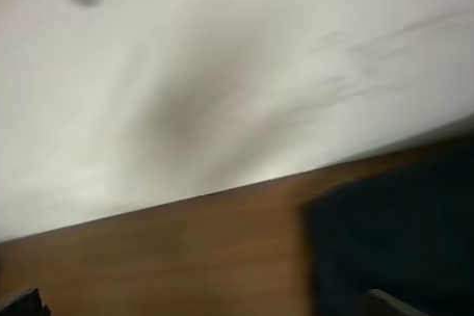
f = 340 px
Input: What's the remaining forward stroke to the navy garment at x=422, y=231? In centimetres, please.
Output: 17.7 centimetres
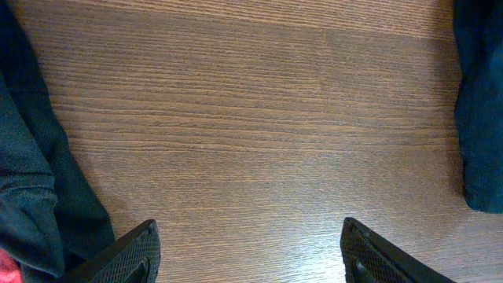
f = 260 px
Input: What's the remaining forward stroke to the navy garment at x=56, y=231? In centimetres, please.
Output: 5.2 centimetres
